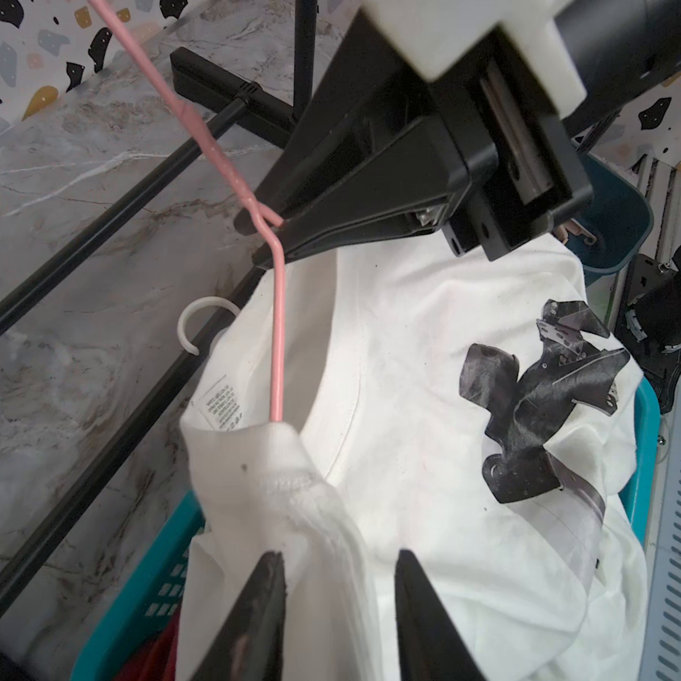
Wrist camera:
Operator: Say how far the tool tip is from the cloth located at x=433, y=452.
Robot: 12.7 centimetres
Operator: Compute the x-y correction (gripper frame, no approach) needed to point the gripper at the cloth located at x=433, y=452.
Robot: 5.1 centimetres to the right, then 5.3 centimetres down
